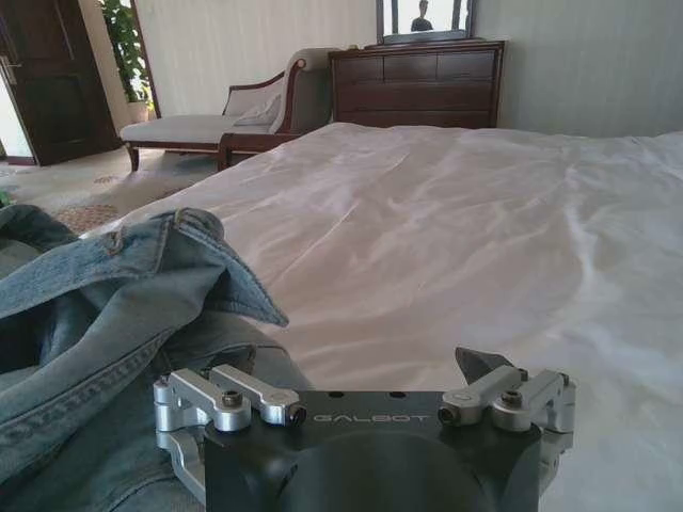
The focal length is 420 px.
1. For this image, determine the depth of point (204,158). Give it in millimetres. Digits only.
4110
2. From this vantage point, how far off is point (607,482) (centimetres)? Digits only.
28.3
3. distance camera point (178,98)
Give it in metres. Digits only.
4.258
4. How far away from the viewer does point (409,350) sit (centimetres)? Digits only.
42.4
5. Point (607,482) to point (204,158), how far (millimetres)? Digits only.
4259
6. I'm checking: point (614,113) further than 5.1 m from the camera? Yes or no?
No.
